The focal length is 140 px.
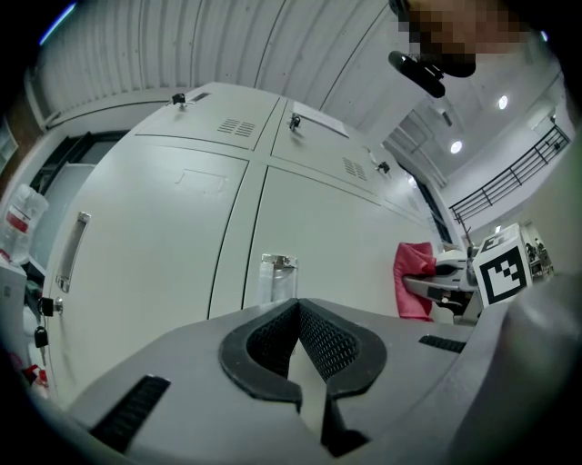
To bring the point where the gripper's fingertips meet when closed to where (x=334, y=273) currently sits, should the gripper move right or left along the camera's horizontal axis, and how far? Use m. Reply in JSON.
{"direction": "right", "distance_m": 0.045}

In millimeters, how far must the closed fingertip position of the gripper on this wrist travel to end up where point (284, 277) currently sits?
41

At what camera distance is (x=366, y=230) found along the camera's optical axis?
0.23m

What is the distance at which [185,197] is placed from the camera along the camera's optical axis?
5.54 inches

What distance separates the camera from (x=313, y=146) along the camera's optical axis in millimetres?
289

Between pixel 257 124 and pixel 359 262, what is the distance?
34.5 centimetres

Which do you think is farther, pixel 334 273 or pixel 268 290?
pixel 334 273

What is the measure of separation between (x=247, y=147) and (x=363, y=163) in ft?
1.06

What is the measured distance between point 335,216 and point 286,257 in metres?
0.11

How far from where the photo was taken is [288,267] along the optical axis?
0.503ft

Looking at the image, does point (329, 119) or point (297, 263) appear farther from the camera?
point (329, 119)

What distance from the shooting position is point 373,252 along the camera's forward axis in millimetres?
214

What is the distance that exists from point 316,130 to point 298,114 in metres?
0.09

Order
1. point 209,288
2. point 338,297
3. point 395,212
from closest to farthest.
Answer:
point 209,288 → point 338,297 → point 395,212

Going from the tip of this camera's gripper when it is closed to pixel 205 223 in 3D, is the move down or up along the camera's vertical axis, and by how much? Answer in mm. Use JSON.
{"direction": "up", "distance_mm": 62}

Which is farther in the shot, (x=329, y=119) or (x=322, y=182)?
(x=329, y=119)

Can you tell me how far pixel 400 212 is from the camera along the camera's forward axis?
12.57 inches

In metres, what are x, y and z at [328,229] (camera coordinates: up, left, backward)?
(0.003, -0.052, -0.198)

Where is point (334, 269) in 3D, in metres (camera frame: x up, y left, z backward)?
(-0.050, -0.054, -0.173)

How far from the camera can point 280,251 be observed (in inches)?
6.23

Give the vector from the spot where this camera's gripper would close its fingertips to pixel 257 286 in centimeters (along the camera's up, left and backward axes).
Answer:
(-0.4, 4.5, -2.3)

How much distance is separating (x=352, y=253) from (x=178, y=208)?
240 mm

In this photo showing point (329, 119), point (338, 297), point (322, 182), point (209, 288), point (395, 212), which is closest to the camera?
point (209, 288)

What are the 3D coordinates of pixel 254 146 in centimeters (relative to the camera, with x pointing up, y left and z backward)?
(15.3, 7.1, -22.0)

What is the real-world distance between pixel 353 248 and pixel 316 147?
9.71 inches

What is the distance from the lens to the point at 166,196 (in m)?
0.13

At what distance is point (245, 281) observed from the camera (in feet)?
0.43
